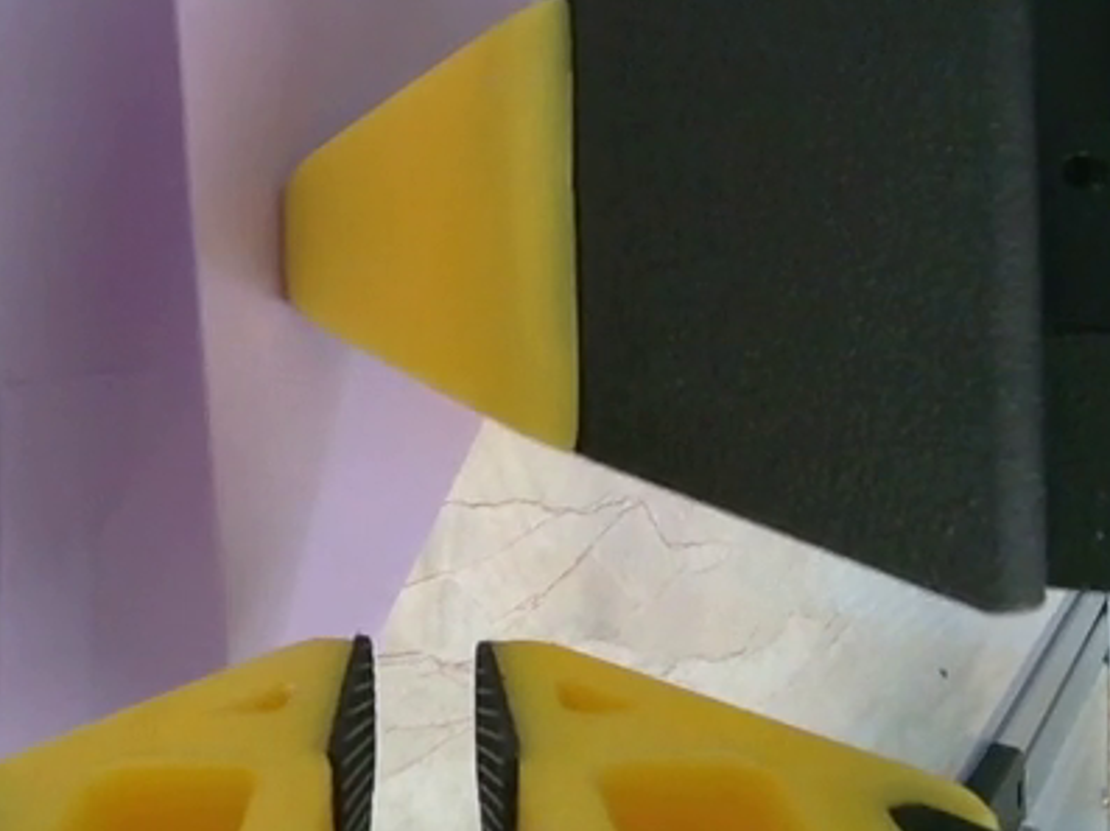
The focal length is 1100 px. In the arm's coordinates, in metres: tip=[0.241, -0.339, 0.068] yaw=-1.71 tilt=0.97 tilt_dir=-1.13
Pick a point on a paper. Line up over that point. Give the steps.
Paper: at (99, 166)
Where the gripper would land: (86, 598)
Error right in the image: about 0.000 m
Error up in the image: about 0.049 m
Image right, in the arm's axes = (cos(yaw), sin(yaw)) = (cos(-1.71), sin(-1.71)) = (-0.139, -0.990)
Image up, in the arm's axes = (-sin(yaw), cos(yaw)) = (0.990, -0.139)
Move = error right * image right + error up * image up = 0.000 * (-0.139, -0.990) + 0.049 * (0.990, -0.139) = (0.049, -0.007) m
Goal = tip + move = (0.241, -0.339) + (0.049, -0.007) = (0.290, -0.346) m
Distance to move = sqrt(0.049^2 + (-0.007)^2) = 0.049 m
Lined up before the move (within 0.02 m)? 0.049 >= 0.02, so no
